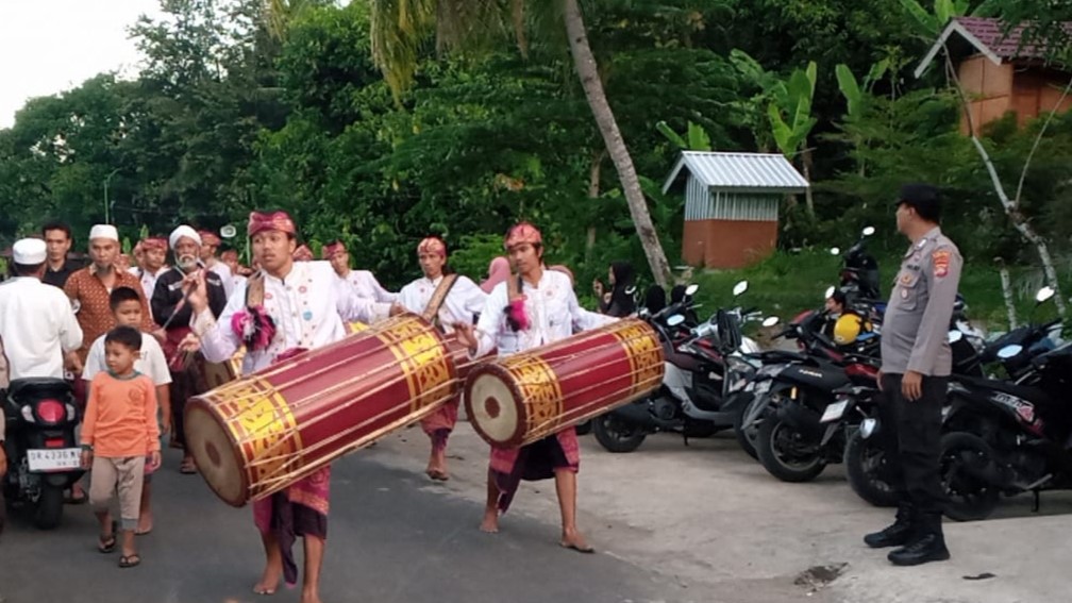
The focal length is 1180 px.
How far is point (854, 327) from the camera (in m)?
7.984
